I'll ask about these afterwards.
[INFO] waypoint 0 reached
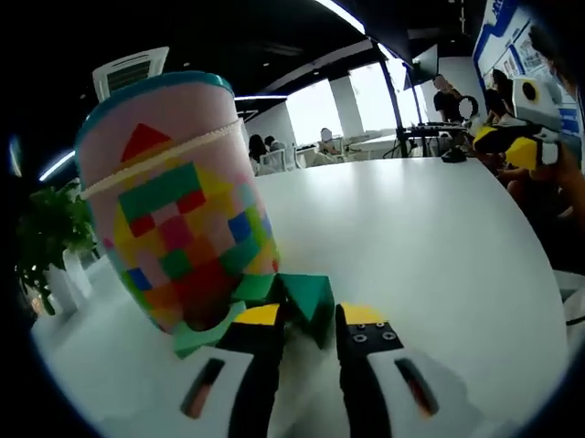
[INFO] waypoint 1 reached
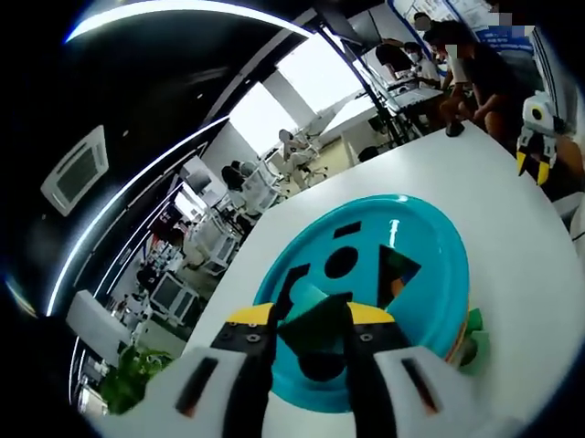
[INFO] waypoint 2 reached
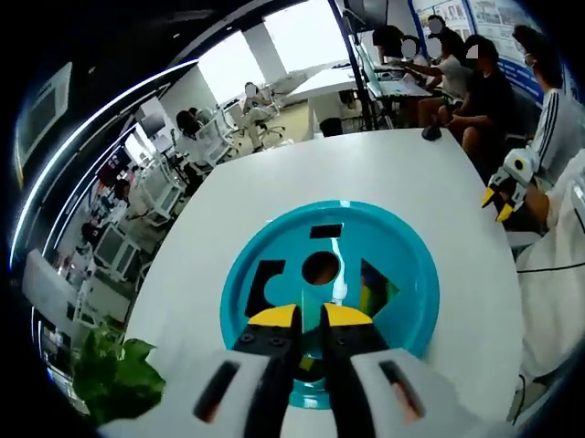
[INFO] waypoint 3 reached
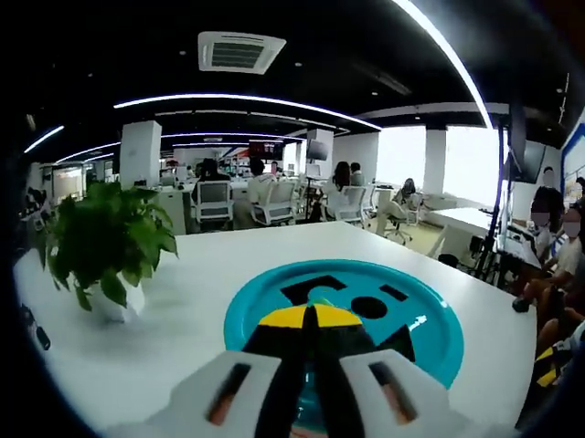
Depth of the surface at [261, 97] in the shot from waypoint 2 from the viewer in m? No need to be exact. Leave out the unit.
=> 2.65
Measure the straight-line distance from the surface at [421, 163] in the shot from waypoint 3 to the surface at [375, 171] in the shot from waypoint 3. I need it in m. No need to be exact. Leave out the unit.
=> 1.43
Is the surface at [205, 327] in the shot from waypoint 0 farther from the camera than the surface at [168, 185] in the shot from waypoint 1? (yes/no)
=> no
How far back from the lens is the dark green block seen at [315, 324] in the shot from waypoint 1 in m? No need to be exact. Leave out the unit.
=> 0.10
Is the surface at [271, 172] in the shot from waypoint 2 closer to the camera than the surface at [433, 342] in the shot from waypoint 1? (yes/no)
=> no
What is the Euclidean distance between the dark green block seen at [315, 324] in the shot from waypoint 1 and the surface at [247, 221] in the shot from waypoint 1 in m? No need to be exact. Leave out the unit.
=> 2.90
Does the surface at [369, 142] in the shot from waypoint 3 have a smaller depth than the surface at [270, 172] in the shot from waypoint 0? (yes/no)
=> no
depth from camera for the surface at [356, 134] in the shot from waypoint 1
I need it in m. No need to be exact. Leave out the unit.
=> 2.59
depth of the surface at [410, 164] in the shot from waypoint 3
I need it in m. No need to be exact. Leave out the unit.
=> 4.36
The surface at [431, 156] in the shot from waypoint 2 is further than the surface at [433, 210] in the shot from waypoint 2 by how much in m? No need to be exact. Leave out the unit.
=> 0.11
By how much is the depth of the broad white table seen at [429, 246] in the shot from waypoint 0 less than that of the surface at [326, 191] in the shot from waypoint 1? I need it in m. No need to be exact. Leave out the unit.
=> 0.63
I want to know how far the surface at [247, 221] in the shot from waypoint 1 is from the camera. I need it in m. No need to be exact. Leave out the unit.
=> 2.86
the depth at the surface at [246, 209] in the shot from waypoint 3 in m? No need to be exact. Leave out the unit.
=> 2.75
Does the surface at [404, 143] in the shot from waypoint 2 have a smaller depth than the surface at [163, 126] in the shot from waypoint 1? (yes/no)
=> yes
